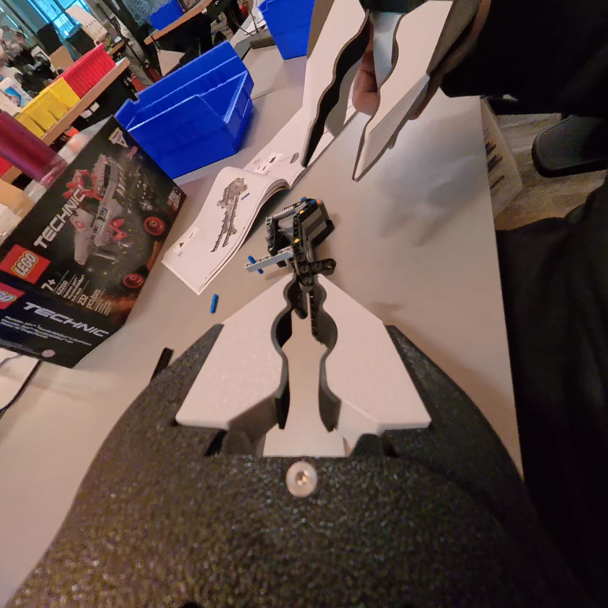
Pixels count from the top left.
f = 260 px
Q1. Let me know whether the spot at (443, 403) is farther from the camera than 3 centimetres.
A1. Yes

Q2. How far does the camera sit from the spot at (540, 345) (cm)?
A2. 20.5 centimetres

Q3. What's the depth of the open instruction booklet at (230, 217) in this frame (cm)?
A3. 35.6 centimetres

